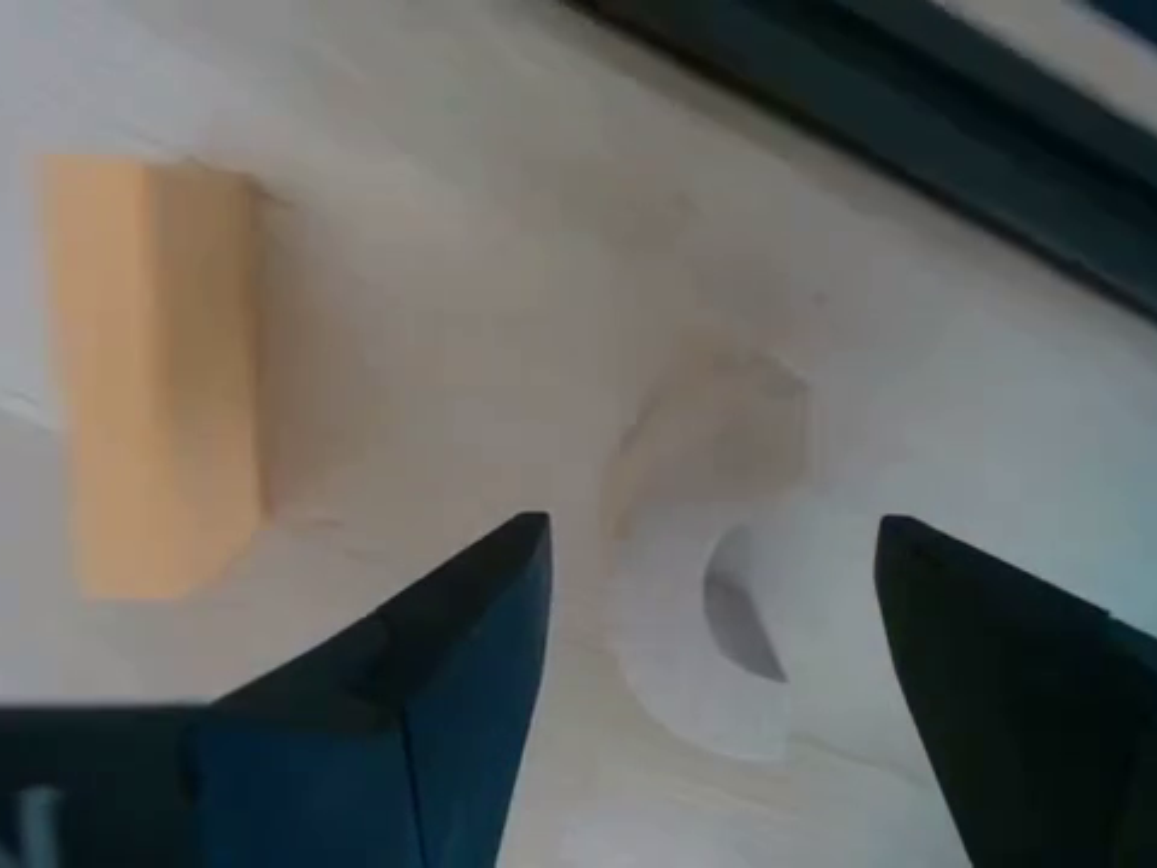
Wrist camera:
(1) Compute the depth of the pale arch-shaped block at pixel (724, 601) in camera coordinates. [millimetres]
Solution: I'd estimate 148 mm.
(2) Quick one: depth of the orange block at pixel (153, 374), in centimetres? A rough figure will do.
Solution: It's about 10 cm away.
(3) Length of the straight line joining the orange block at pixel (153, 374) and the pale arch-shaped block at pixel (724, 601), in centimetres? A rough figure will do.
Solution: It comes to 10 cm.
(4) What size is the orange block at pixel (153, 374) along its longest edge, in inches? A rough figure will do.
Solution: 2 in, roughly.
